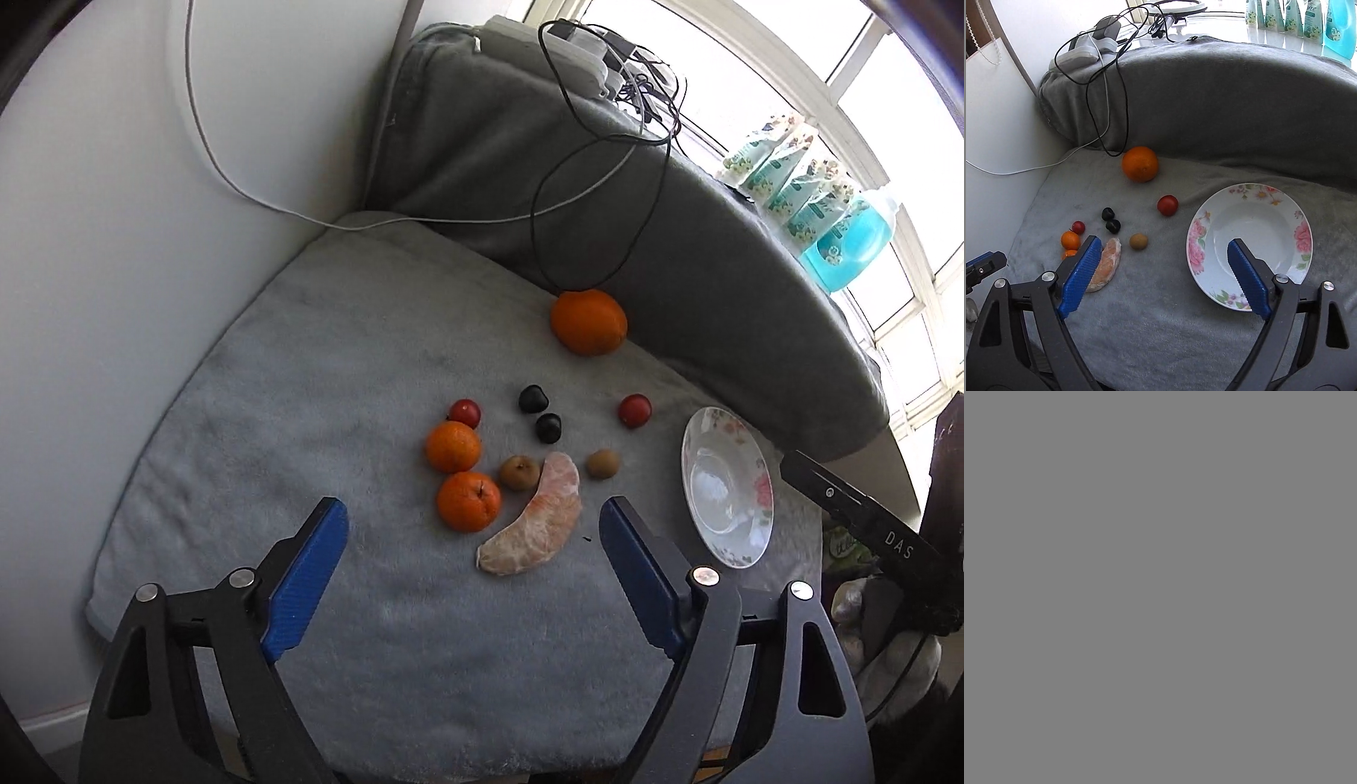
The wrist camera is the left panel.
1. Find the true width of the small orange mandarins at pixel column 453, row 447.
Around 3.8 cm.
2. Please tell me the depth of the small orange mandarins at pixel column 453, row 447 as seen from the camera.
Around 23.9 cm.
